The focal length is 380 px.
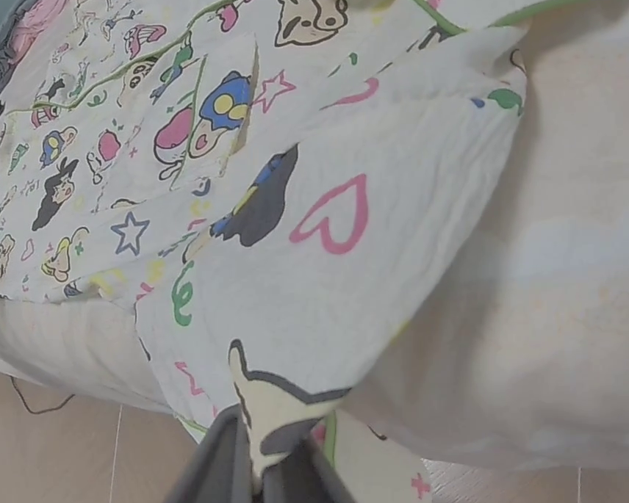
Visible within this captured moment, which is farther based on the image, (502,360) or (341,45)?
(341,45)

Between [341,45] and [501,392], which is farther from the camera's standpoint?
[341,45]

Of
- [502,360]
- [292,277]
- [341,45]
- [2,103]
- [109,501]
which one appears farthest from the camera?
[109,501]

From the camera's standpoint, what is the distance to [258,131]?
0.527ft

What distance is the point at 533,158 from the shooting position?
10.7 cm

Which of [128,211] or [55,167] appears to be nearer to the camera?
[128,211]

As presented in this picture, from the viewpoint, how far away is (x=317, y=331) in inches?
2.95

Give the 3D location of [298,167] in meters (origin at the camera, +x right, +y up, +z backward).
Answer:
(-0.004, 0.022, -0.100)

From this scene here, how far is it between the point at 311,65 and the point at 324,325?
125 millimetres

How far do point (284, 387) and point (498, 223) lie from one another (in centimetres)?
7.7

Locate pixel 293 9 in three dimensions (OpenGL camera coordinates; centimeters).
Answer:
(-0.7, 12.3, -17.3)

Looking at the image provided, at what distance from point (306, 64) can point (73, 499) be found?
1013mm

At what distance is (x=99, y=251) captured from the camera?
19.9 cm

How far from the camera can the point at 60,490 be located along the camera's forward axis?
0.719 metres

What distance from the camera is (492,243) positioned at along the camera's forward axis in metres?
0.108

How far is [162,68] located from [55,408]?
3.238 feet

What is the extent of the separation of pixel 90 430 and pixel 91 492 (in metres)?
0.141

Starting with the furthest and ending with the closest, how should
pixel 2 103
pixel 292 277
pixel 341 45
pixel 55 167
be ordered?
pixel 2 103
pixel 55 167
pixel 341 45
pixel 292 277

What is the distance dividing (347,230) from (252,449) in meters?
0.048

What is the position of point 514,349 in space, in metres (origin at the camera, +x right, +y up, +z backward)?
(0.057, -0.028, -0.104)

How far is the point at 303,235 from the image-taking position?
8.9 cm

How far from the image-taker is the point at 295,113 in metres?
0.152

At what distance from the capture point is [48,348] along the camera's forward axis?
234 mm
